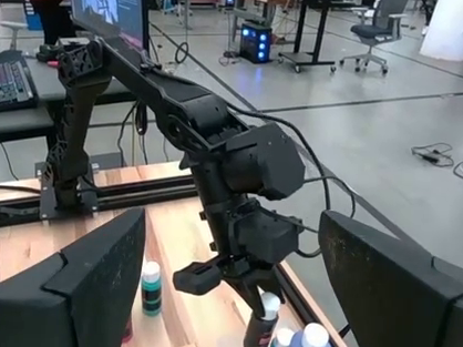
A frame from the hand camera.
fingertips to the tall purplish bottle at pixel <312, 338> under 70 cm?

Yes

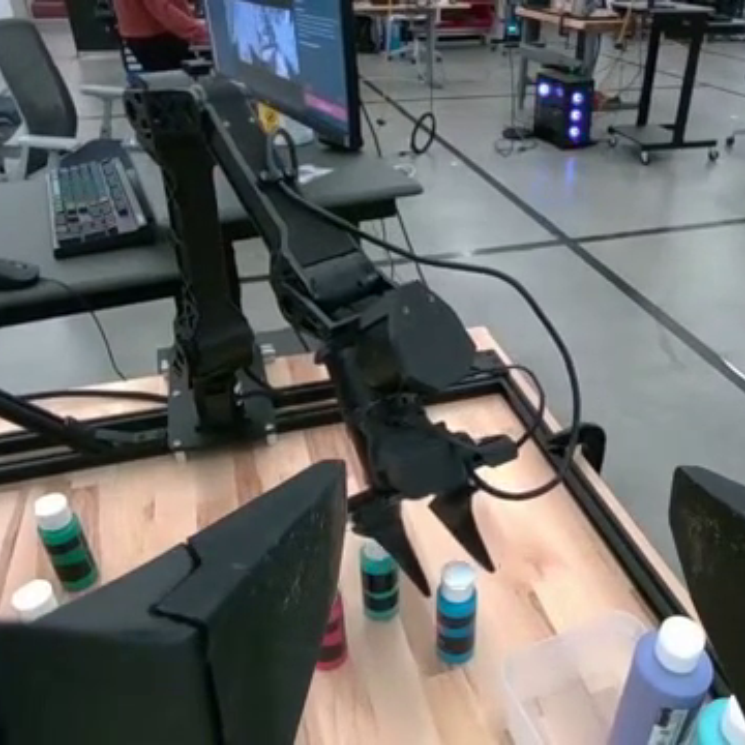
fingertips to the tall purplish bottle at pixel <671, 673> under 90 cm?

Yes

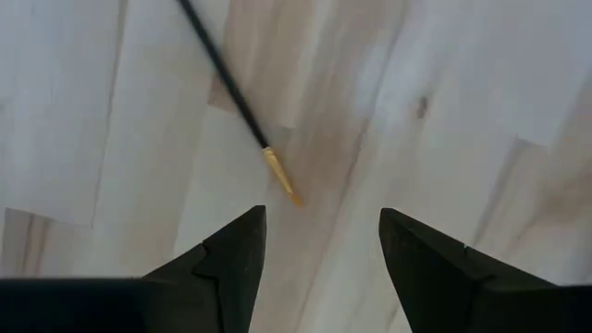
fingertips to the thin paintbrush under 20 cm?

Yes

